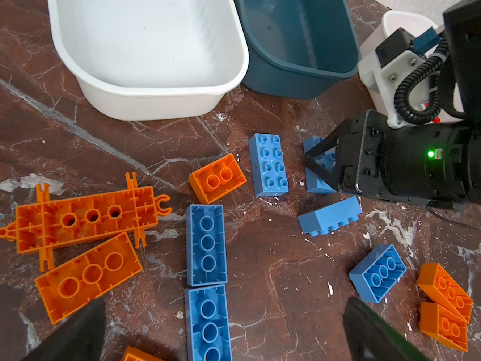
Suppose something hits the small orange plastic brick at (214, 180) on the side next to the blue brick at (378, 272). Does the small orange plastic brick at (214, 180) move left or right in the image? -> Left
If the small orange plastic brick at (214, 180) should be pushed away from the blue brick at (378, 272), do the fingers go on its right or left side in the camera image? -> Right
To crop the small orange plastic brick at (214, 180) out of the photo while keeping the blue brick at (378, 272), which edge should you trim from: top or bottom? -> Top
